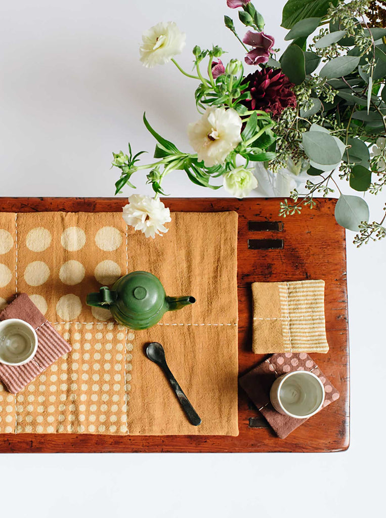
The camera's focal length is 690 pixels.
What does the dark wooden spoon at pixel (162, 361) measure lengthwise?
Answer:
14.1cm.
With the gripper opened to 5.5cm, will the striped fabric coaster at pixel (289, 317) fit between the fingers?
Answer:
Nope.
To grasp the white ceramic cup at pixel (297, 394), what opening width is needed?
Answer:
7.1cm.
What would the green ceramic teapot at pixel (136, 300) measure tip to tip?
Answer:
15.3cm.
